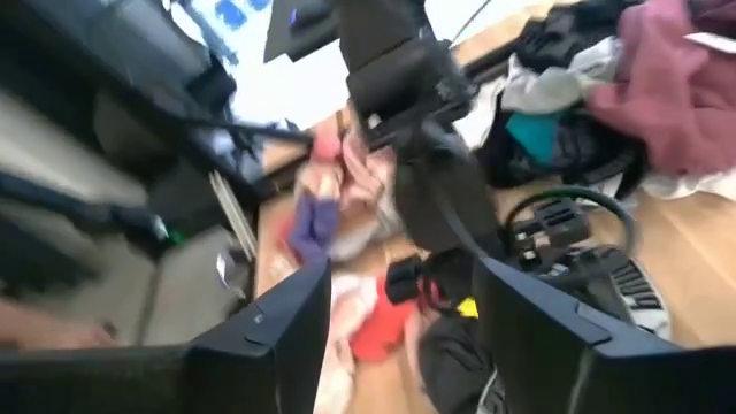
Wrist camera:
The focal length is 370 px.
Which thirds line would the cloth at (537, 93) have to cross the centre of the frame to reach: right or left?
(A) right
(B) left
B
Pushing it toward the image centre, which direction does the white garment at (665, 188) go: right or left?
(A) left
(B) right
A
